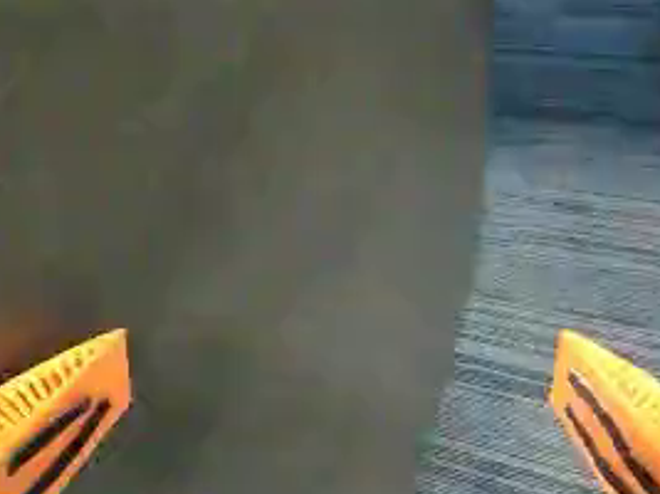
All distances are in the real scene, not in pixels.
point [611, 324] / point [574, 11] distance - 105.4 cm
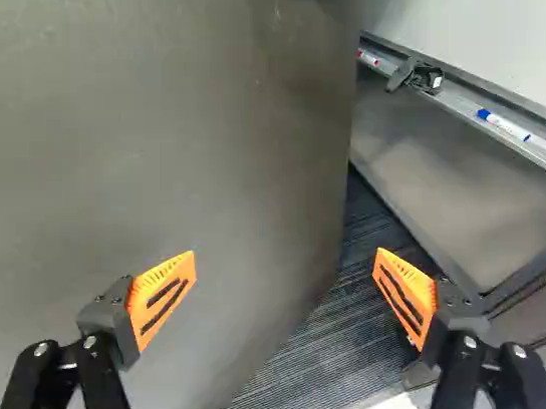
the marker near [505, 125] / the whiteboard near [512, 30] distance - 19.3 cm
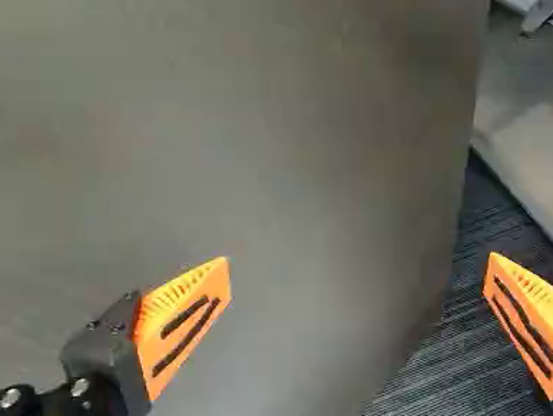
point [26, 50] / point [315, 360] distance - 49.5 cm
